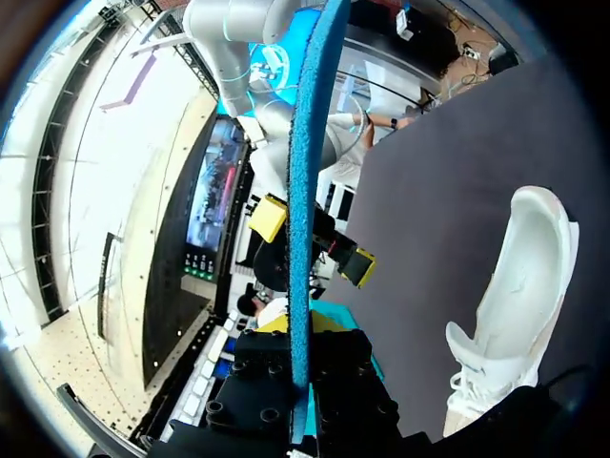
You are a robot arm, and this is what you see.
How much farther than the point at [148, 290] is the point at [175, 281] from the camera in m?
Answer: 1.25
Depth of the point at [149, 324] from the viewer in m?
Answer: 4.62
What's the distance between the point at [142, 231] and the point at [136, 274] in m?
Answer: 1.30
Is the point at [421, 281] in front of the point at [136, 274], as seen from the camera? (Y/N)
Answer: Y
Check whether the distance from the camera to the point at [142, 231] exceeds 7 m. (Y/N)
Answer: N
